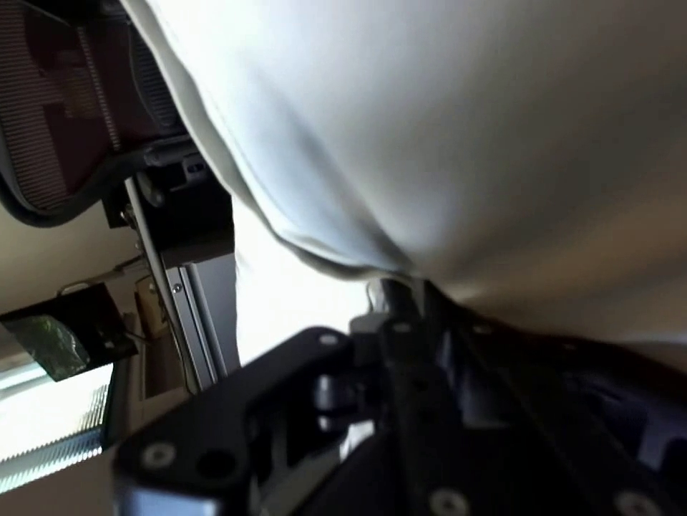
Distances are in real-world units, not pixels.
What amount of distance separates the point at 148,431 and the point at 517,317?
96 mm

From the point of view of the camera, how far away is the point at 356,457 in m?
0.089

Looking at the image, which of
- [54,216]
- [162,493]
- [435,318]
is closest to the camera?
[162,493]

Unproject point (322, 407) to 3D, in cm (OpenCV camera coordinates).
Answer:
(-0.5, 3.4, 12.1)

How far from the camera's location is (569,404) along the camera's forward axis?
0.315 feet

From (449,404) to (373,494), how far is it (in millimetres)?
22

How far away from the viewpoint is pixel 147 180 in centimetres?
145.5

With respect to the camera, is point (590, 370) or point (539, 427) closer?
point (539, 427)

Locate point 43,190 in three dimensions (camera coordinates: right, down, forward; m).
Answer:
(-0.713, -0.159, 1.203)

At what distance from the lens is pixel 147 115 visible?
135.6cm

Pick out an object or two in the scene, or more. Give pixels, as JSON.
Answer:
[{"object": "office chair", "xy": [54, 107]}]

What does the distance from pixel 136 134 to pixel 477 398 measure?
143.2cm

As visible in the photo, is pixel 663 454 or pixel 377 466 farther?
pixel 663 454

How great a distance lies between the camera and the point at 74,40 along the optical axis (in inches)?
51.75

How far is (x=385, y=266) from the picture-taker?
6.33 inches

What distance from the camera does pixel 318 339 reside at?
0.392 ft

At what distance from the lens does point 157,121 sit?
1343 millimetres

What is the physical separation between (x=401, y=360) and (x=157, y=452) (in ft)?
0.164
